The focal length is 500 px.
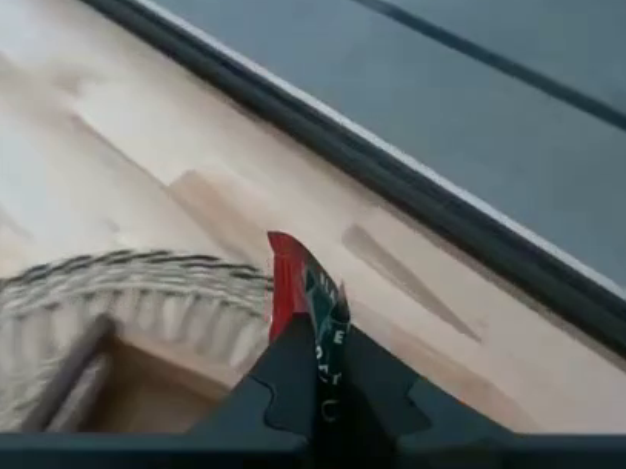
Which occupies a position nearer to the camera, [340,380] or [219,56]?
[340,380]

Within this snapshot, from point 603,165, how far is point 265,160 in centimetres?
149.7

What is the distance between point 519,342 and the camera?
11.69 inches

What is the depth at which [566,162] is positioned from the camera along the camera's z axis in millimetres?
1555

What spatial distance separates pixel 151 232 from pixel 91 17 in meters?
0.259

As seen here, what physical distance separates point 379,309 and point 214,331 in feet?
0.322

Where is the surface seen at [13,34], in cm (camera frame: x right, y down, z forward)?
(-27.2, -18.2, 43.1)

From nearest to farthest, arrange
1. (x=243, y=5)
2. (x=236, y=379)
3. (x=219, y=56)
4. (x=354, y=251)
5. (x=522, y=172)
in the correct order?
(x=236, y=379) → (x=354, y=251) → (x=219, y=56) → (x=522, y=172) → (x=243, y=5)

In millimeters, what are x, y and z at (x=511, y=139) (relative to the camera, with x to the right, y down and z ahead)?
(604, -292, 1597)

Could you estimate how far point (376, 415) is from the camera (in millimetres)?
65

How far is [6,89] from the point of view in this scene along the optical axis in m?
0.391

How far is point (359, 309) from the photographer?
0.985ft

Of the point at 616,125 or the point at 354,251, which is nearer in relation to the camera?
the point at 354,251

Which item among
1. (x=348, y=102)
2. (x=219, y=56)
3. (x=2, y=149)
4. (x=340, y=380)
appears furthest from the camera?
(x=348, y=102)

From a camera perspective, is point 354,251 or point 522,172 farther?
point 522,172

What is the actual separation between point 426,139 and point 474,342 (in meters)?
1.347

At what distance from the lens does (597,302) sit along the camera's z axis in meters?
0.303

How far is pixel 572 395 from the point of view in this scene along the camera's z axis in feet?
0.923

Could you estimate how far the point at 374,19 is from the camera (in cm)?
193.4

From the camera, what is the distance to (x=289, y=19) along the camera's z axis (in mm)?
1915

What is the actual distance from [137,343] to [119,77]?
0.890 ft

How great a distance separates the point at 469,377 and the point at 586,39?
2.022 metres

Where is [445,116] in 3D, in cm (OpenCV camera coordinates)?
(41.6, -37.6, 164.1)
